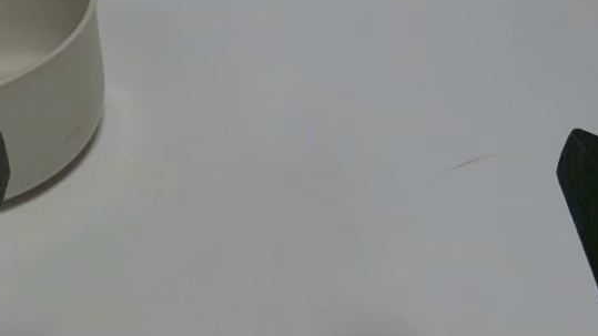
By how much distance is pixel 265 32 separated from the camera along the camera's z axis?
34.7 centimetres

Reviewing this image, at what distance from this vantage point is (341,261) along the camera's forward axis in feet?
0.783

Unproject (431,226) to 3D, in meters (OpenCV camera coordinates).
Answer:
(0.044, 0.020, 0.252)

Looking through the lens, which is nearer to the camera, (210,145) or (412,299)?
(412,299)

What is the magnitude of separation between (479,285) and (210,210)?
93 millimetres

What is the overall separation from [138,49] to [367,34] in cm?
10.9

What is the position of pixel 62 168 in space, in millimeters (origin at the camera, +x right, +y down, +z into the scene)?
(-87, 0, 257)

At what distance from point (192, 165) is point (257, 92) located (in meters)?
0.053

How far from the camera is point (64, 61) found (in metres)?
0.231

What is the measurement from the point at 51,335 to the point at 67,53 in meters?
0.090

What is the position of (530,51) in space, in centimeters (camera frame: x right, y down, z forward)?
(10.3, -5.2, 34.0)

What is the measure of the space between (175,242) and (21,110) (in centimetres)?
6.7

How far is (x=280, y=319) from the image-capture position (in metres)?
0.219

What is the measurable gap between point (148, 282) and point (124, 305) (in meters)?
0.011

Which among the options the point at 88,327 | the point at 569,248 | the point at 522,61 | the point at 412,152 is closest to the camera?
the point at 88,327

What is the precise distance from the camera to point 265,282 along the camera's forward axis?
0.753ft

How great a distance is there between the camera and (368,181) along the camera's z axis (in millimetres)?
269

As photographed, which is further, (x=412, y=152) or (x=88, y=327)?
(x=412, y=152)

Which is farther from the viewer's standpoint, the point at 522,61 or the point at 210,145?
the point at 522,61

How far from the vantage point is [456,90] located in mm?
315

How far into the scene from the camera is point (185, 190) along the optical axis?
26.1 cm

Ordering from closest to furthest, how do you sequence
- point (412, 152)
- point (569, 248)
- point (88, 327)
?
point (88, 327) → point (569, 248) → point (412, 152)

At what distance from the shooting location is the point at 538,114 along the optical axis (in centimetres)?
30.4
